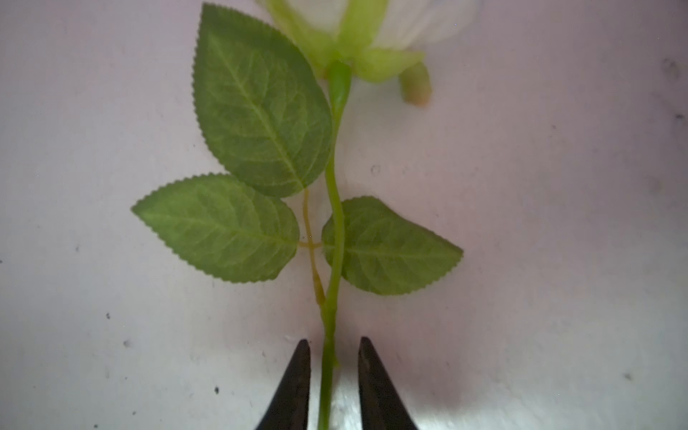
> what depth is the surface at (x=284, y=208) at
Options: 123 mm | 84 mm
84 mm
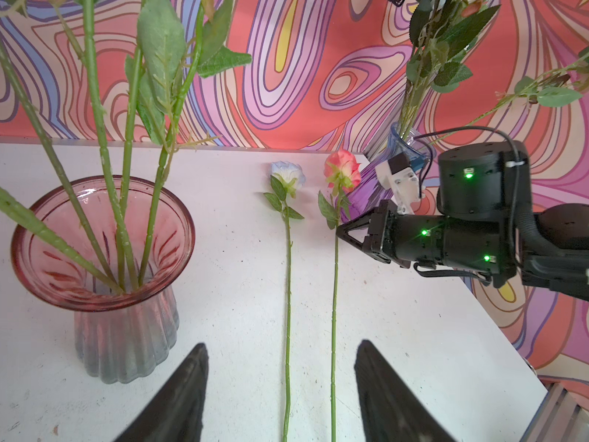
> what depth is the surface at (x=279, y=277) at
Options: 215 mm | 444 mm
444 mm
